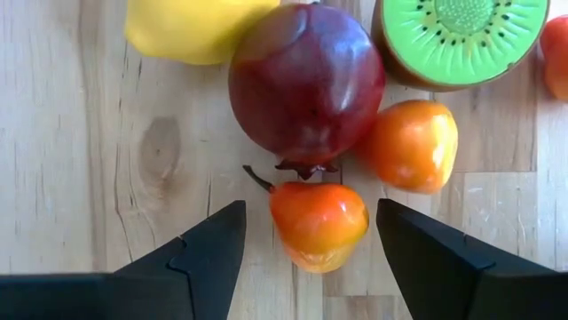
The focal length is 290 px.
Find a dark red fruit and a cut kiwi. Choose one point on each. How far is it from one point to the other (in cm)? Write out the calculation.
Dark red fruit: pixel (306, 84), depth ≈ 7.3 cm
Cut kiwi: pixel (461, 40), depth ≈ 8.4 cm
Difference across the image ≈ 4.9 cm
Depth difference = 8.4 - 7.3 = 1.1 cm
Straight-line distance = sqrt(difference across the image^2 + depth difference^2) = sqrt(4.9^2 + 1.1^2) = 5.0 cm
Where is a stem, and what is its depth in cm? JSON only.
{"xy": [258, 179], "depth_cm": 11.6}
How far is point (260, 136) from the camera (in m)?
0.08
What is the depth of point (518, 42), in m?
0.08
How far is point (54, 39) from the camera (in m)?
0.12
